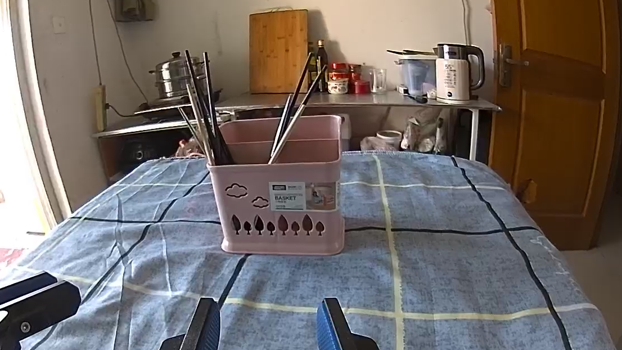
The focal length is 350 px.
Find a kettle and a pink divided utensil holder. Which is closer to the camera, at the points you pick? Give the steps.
Kettle: pixel (453, 58), depth: about 107.6 cm
Pink divided utensil holder: pixel (282, 208), depth: about 38.2 cm
Compare the depths: 38.2 < 107.6
Closer: pink divided utensil holder
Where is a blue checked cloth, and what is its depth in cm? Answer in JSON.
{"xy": [444, 272], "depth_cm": 32.5}
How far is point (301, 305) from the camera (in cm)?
31.9
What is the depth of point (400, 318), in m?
0.283
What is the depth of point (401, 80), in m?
1.507
